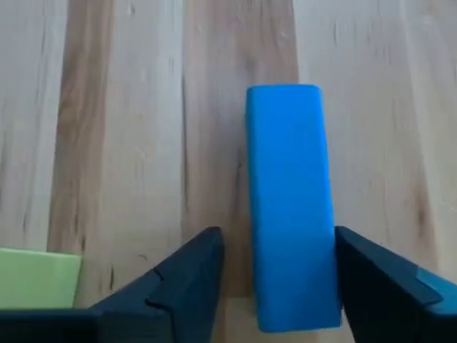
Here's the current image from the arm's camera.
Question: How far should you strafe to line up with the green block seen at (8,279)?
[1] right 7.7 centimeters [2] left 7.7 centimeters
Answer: 2

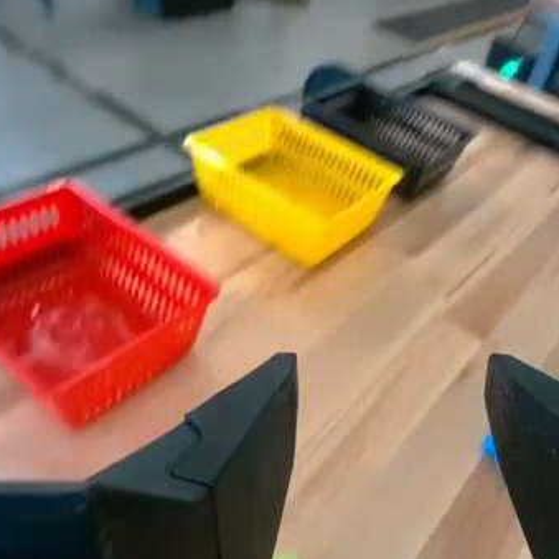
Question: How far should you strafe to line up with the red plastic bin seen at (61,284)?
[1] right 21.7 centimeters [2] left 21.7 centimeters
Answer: 2

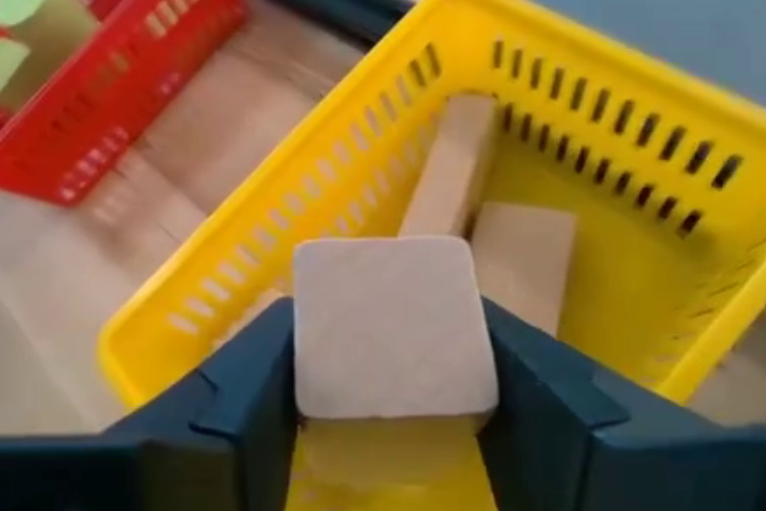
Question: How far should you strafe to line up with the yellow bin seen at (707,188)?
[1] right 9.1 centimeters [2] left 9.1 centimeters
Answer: 1

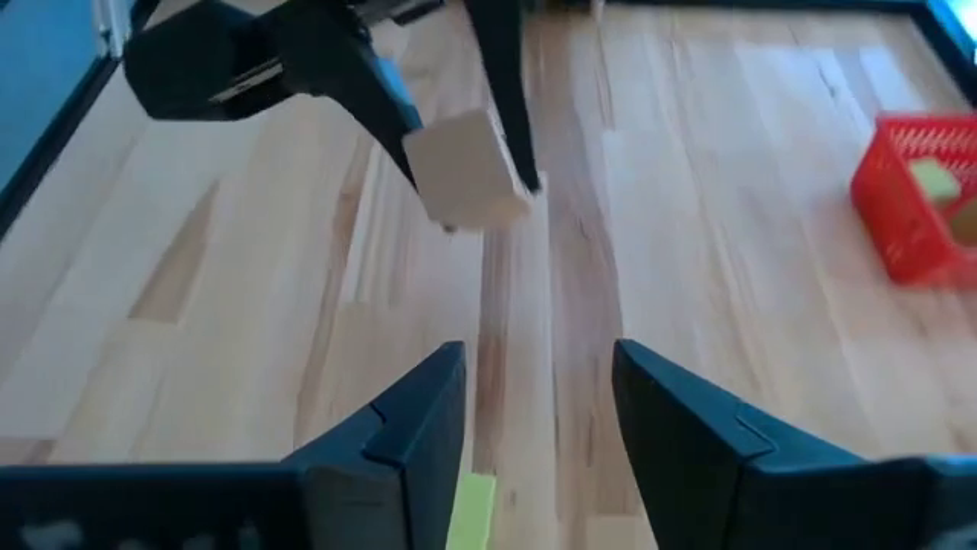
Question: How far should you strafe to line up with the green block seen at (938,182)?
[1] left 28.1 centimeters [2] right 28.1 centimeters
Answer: 2

